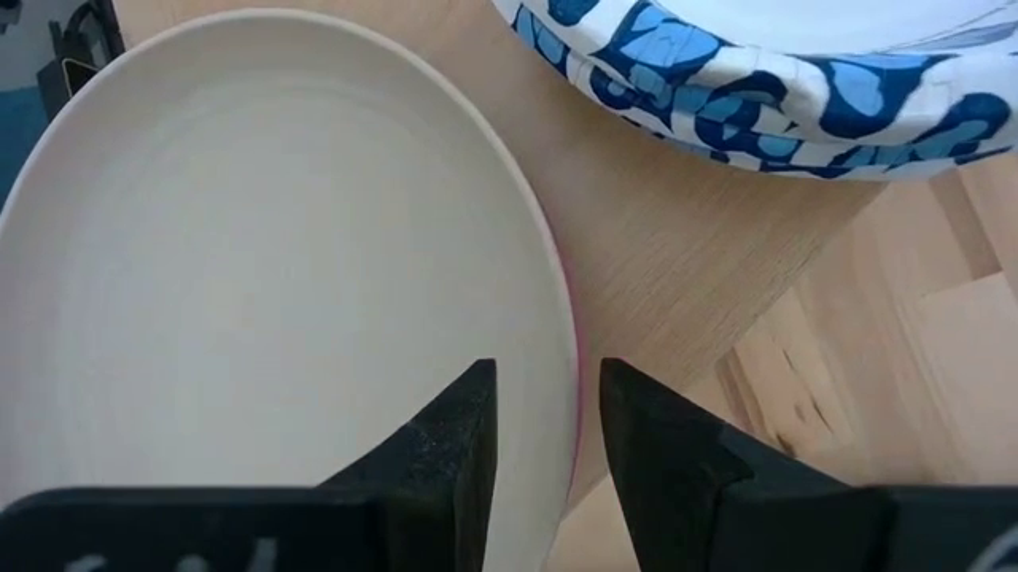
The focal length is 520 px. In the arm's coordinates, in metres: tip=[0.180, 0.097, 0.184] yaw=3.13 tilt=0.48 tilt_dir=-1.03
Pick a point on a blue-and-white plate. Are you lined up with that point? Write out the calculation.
Blue-and-white plate: pixel (748, 88)
Where the gripper would land: (571, 366)
Error right in the image ≈ 0.037 m
Error up in the image ≈ 0.055 m
Image right, in the arm's axes = (cos(yaw), sin(yaw)) = (cos(3.13), sin(3.13)) = (-1.000, 0.012)
Image up, in the arm's axes = (-sin(yaw), cos(yaw)) = (-0.012, -1.000)
Move = error right × image right + error up × image up = 0.037 × (-1.000, 0.012) + 0.055 × (-0.012, -1.000) = (-0.038, -0.055) m
Goal = tip + move = (0.180, 0.097) + (-0.038, -0.055) = (0.142, 0.042) m
Length of the move = √((-0.038)² + (-0.055)²) = 0.067 m
Lined up (within 0.02 m)? 0.067 ≥ 0.02, so no
